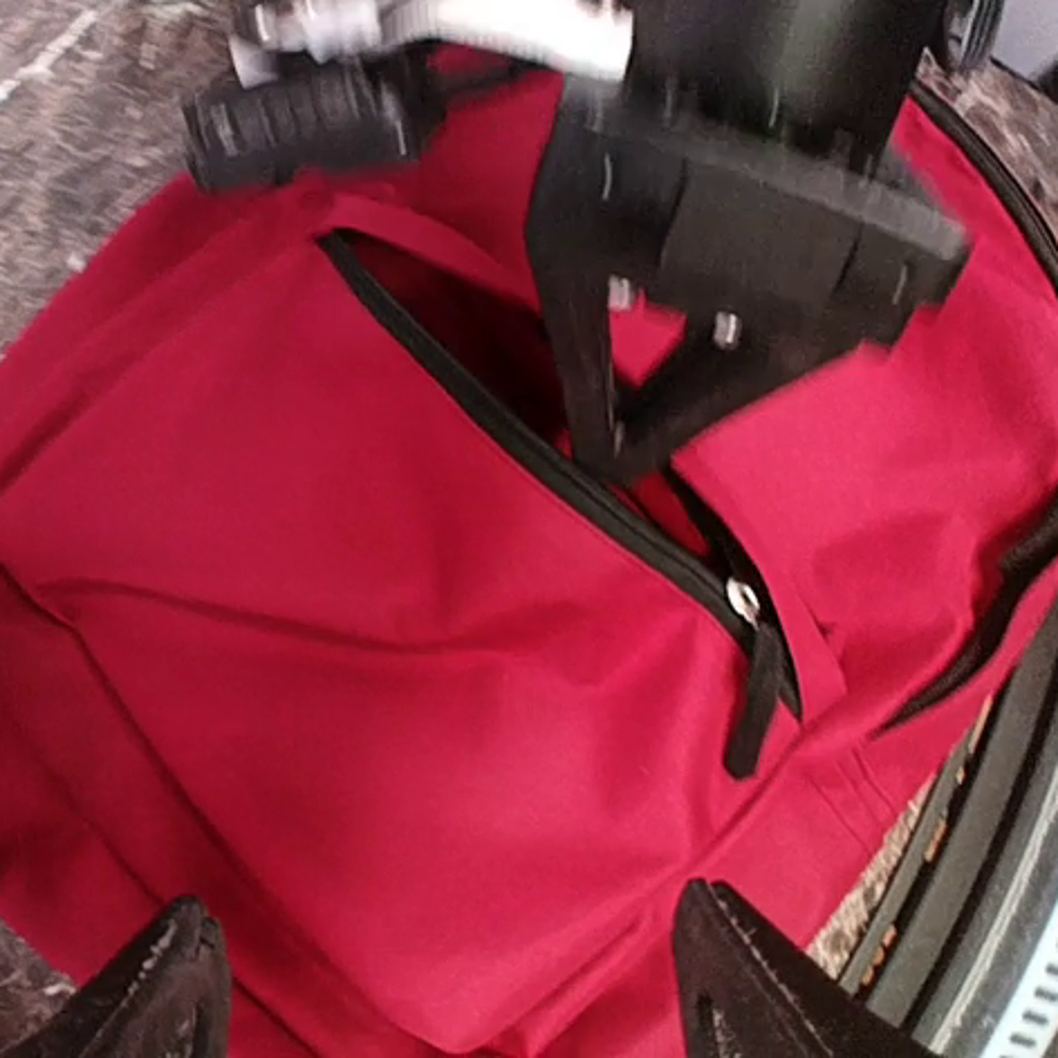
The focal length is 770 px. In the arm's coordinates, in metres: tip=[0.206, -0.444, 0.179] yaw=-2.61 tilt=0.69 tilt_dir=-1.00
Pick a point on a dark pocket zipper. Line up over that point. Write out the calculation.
Dark pocket zipper: pixel (731, 599)
Where the gripper would land: (467, 828)
Gap right in the image ≈ 0.073 m
Gap up in the image ≈ 0.058 m
Image right, in the arm's axes = (cos(yaw), sin(yaw)) = (cos(-2.61), sin(-2.61)) = (-0.862, -0.507)
Image up, in the arm's axes = (-sin(yaw), cos(yaw)) = (0.507, -0.862)
Move = gap right × image right + gap up × image up = 0.073 × (-0.862, -0.507) + 0.058 × (0.507, -0.862) = (-0.034, -0.087) m
Target = tip + move = (0.206, -0.444) + (-0.034, -0.087) = (0.172, -0.531) m
Distance to move = √((-0.034)² + (-0.087)²) = 0.093 m
Lined up before moving (within 0.02 m)? 0.093 ≥ 0.02, so no
